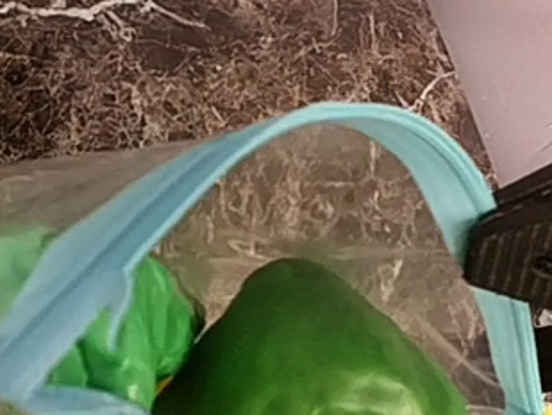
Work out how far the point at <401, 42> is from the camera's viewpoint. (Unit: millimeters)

Approx. 551 millimeters

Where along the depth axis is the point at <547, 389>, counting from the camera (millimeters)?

Approx. 494 millimeters

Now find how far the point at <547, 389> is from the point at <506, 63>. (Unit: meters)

Approx. 0.372 meters

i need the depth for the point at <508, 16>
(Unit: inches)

Approx. 25.5 inches

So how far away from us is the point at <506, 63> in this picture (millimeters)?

Approx. 667 millimeters

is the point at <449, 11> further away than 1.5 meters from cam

No

